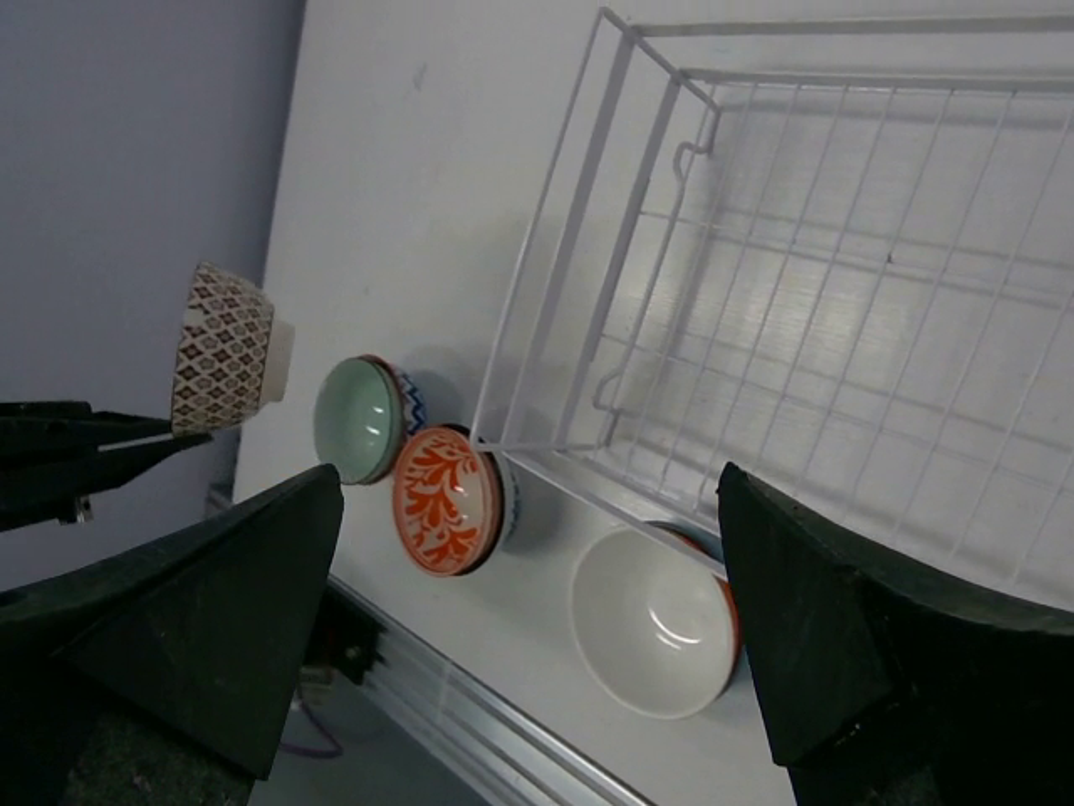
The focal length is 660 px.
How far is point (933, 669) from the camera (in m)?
0.06
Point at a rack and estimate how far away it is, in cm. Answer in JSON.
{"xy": [796, 272], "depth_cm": 41.2}
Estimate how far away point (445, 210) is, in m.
0.62
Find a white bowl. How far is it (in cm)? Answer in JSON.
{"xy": [650, 613], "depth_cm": 44.8}
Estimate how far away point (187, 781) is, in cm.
8.9
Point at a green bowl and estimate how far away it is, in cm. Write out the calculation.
Position in the image: (356, 412)
Edge pixels: (357, 358), (357, 482)
Size in pixels = 482 - 358 = 124 px
Real size ≈ 11.1 cm
Depth = focal length · real size / size in pixels = 660 · 11.1 / 124 = 59.1 cm
